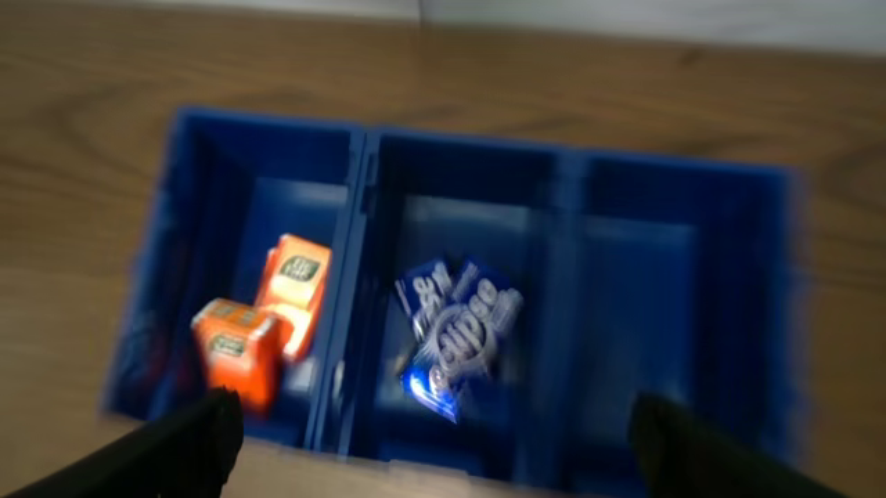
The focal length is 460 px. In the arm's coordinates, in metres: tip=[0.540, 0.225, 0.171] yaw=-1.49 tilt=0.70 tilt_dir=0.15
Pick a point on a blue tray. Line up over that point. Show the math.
Blue tray: pixel (634, 240)
Where the gripper would land: (456, 366)
Gap right in the picture ≈ 0.108 m
Gap up in the picture ≈ 0.079 m
Picture right, in the arm's axes = (cos(yaw), sin(yaw)) = (cos(-1.49), sin(-1.49)) = (0.081, -0.997)
Picture up, in the arm's axes = (-sin(yaw), cos(yaw)) = (0.997, 0.081)
Move = gap right * picture right + gap up * picture up = 0.108 * (0.081, -0.997) + 0.079 * (0.997, 0.081) = (0.088, -0.101) m
Goal = tip + move = (0.540, 0.225) + (0.088, -0.101) = (0.628, 0.124) m
Distance to move = sqrt(0.088^2 + (-0.101)^2) = 0.134 m
Already lined up (within 0.02 m)? 0.134 >= 0.02, so no
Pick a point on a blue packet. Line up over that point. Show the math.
Blue packet: pixel (472, 325)
Where the gripper would land: (456, 366)
Gap right in the picture ≈ 0.008 m
Gap up in the picture ≈ 0.021 m
Picture right, in the arm's axes = (cos(yaw), sin(yaw)) = (cos(-1.49), sin(-1.49)) = (0.081, -0.997)
Picture up, in the arm's axes = (-sin(yaw), cos(yaw)) = (0.997, 0.081)
Move = gap right * picture right + gap up * picture up = 0.008 * (0.081, -0.997) + 0.021 * (0.997, 0.081) = (0.022, -0.006) m
Goal = tip + move = (0.540, 0.225) + (0.022, -0.006) = (0.562, 0.219) m
Distance to move = sqrt(0.022^2 + (-0.006)^2) = 0.023 m
Already lined up (within 0.02 m)? 0.023 >= 0.02, so no
